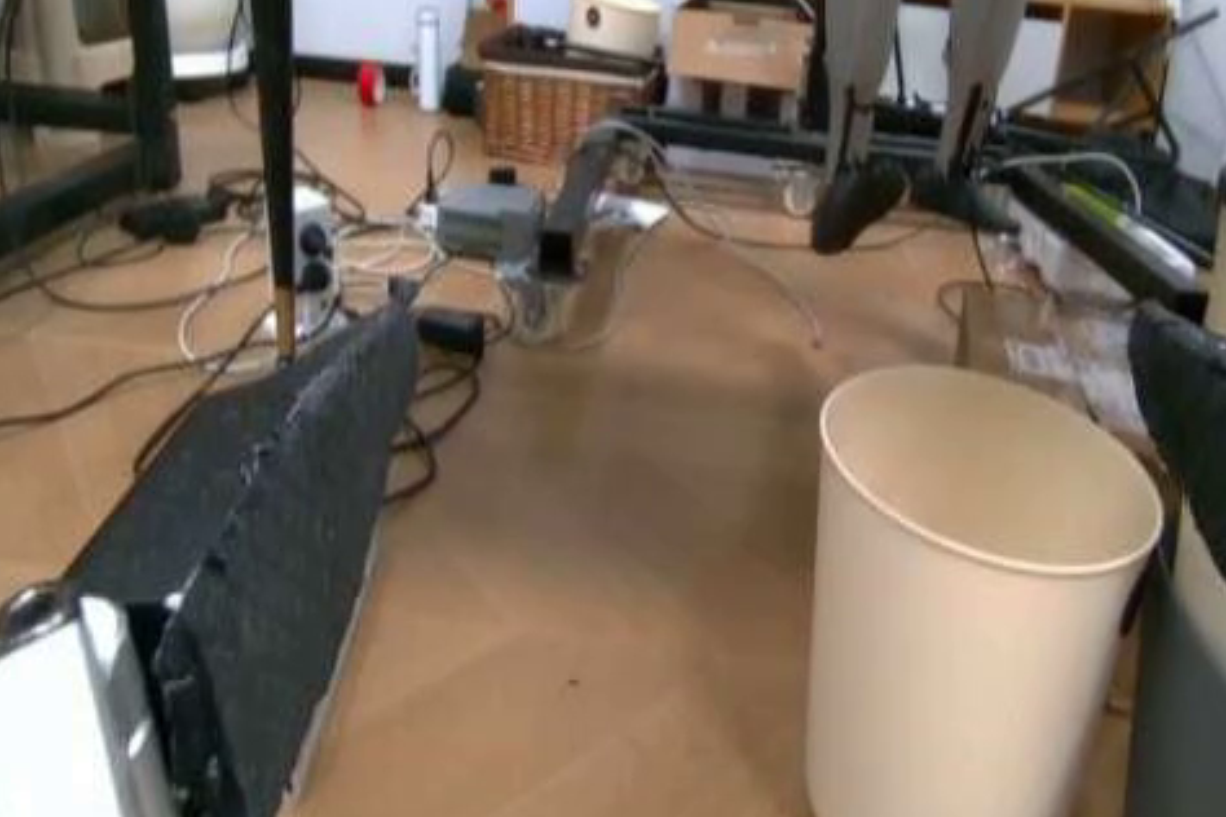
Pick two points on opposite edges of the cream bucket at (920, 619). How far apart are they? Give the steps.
Physical size ≈ 19.1 cm
Edge pixels: (813, 614), (1118, 629)
Apparent size = √((1118 − 813)² + (629 − 614)²) = 305 px
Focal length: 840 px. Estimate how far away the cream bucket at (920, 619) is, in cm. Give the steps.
Distance = focal length × physical size / apparent size = 840 × 19.1 / 305 = 52.6 cm
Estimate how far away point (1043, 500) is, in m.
0.639
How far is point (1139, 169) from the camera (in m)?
1.986
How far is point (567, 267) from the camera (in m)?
1.242
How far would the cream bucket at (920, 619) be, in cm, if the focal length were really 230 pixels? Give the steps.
Distance = focal length × physical size / apparent size = 230 × 19.1 / 305 = 14.4 cm
